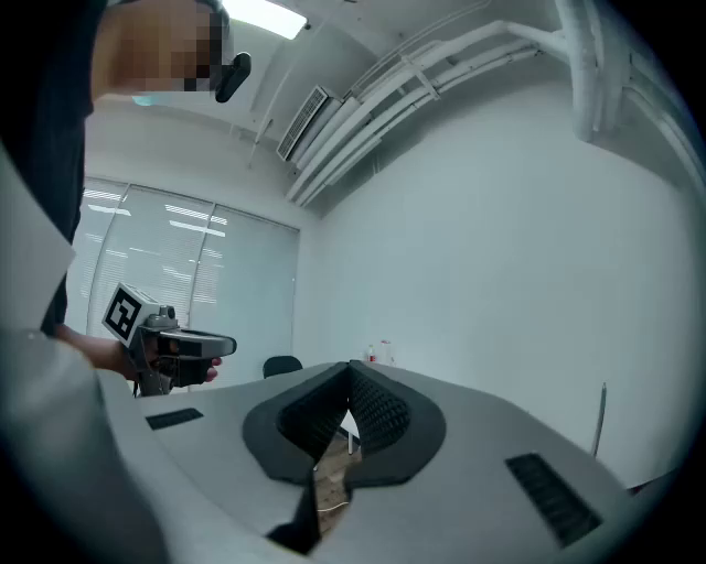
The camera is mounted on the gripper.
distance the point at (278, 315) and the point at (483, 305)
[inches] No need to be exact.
Roughly 76 inches.
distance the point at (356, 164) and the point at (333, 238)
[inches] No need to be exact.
Roughly 42 inches.
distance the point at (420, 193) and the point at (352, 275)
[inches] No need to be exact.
Roughly 38 inches.
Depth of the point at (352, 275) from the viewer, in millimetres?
Roughly 1648 millimetres.
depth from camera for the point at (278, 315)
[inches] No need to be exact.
Roughly 73 inches.
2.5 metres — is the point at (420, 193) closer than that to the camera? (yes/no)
Yes.
